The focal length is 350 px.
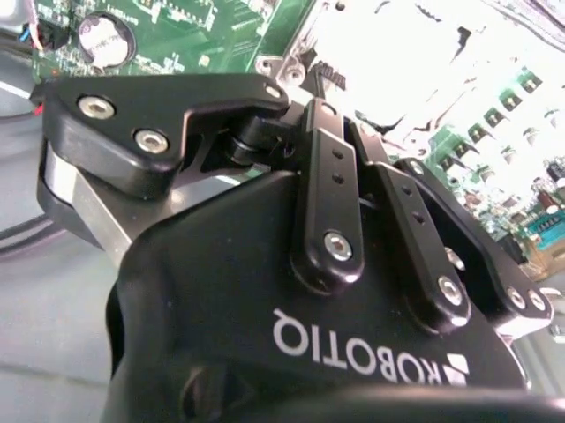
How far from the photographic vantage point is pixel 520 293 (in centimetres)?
8.5

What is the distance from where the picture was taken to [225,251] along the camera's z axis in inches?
2.39

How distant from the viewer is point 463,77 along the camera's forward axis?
155 millimetres

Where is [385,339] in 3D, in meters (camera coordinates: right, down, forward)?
(0.018, 0.022, 0.061)

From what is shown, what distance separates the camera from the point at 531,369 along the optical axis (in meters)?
0.183

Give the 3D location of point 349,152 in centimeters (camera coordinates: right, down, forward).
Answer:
(1.8, -1.6, 9.5)

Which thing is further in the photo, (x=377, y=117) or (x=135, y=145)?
(x=377, y=117)

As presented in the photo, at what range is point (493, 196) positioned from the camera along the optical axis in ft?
0.690

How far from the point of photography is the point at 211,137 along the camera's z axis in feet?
0.322

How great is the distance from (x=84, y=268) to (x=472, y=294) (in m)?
0.127

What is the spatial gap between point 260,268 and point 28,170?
13.2 centimetres

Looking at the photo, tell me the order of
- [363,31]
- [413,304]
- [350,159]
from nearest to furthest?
[413,304], [350,159], [363,31]

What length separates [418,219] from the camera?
85 mm

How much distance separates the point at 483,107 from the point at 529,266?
0.113m

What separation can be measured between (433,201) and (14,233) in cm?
13.3

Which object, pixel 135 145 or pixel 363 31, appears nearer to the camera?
pixel 135 145

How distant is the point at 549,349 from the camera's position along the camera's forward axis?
184 mm

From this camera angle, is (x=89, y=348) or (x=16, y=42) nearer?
(x=89, y=348)

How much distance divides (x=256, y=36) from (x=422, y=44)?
7.0 centimetres

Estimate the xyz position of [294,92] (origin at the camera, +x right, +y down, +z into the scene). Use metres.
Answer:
(0.004, -0.041, 0.122)

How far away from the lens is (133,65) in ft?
0.528

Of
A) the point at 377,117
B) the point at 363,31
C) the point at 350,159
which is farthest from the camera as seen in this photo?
the point at 377,117
